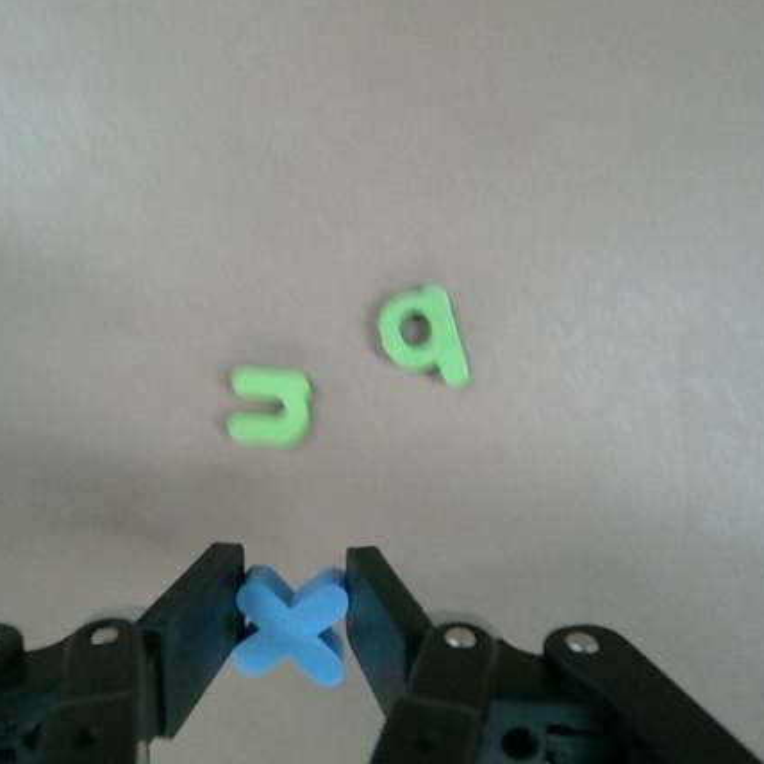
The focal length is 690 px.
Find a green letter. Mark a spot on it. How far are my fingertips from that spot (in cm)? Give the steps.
Where the fingertips would meet: at (294, 604), depth: about 16.4 cm
Green letter: at (441, 354), depth: about 21.8 cm
Ahead = object depth - fingertip depth = 21.8 - 16.4 = 5.4 cm
Right of the fingertips: about 4.3 cm
Down from the fingertips: about -5.9 cm
Straight-line distance = sqrt(ahead^2 + right^2 + down^2) = sqrt(5.4^2 + 4.3^2 + (-5.9)^2) = 9.1 cm
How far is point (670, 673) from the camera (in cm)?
23.6
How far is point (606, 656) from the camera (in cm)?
10.8
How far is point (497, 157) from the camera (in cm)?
22.4
